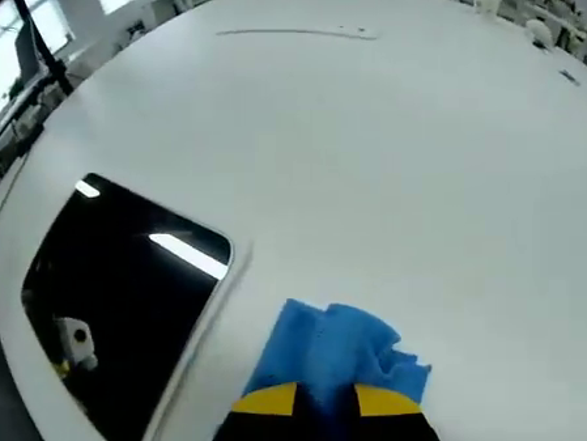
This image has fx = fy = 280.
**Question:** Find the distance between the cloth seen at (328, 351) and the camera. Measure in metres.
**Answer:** about 0.100 metres

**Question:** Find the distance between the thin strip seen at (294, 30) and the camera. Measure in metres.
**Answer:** about 0.364 metres

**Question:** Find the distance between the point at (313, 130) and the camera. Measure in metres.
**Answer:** about 0.213 metres

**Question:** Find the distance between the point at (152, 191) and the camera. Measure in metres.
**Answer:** about 0.205 metres

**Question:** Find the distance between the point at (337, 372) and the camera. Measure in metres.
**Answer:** about 0.094 metres

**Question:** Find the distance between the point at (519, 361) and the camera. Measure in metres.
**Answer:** about 0.102 metres

